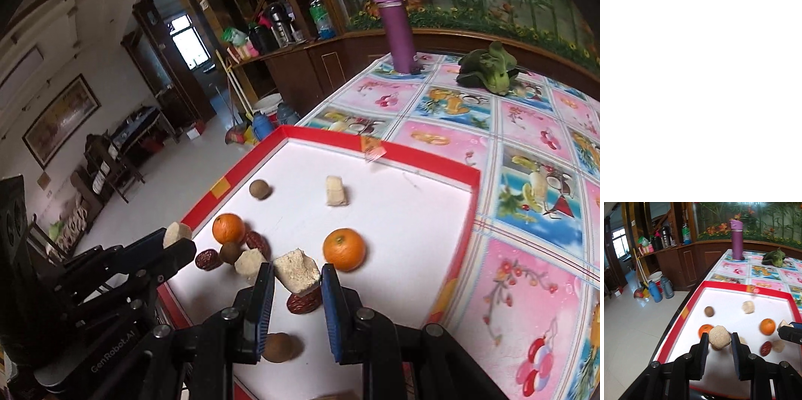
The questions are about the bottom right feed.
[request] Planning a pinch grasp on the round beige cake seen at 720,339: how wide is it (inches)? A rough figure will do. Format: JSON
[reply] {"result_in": 1}
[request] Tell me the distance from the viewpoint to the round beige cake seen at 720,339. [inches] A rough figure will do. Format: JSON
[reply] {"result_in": 4}
